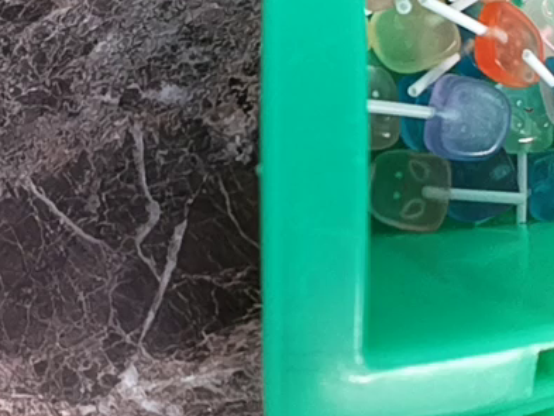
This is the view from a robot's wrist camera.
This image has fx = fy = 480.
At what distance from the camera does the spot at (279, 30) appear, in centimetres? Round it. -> ~5 centimetres.
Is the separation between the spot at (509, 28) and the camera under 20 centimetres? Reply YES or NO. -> YES.
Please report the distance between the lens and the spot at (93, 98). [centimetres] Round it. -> ~15 centimetres.
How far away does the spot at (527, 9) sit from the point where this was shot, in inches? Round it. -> ~5 inches.
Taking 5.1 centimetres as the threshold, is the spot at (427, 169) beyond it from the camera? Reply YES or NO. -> YES.
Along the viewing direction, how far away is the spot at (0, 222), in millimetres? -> ~154 millimetres.
